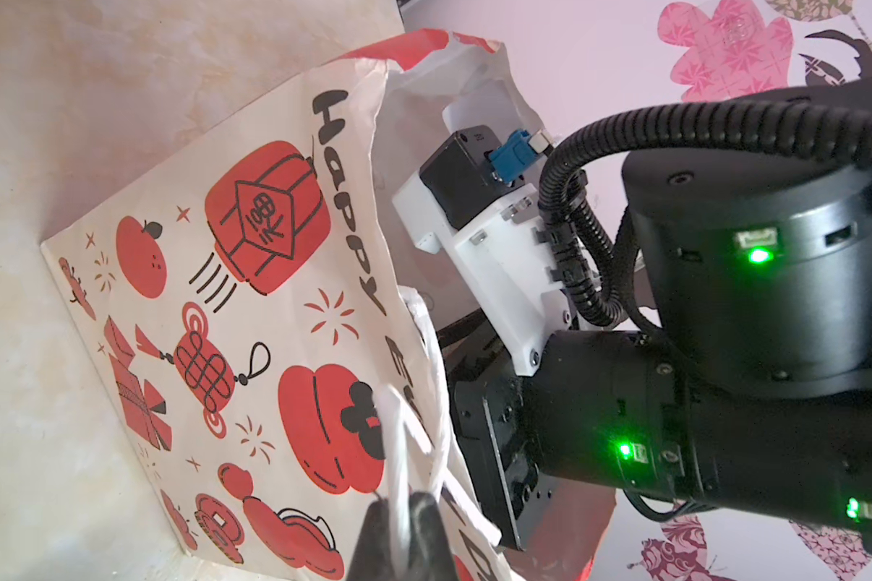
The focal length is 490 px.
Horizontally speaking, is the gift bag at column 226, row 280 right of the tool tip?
No

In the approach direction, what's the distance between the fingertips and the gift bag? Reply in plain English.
Around 11.3 centimetres to go.

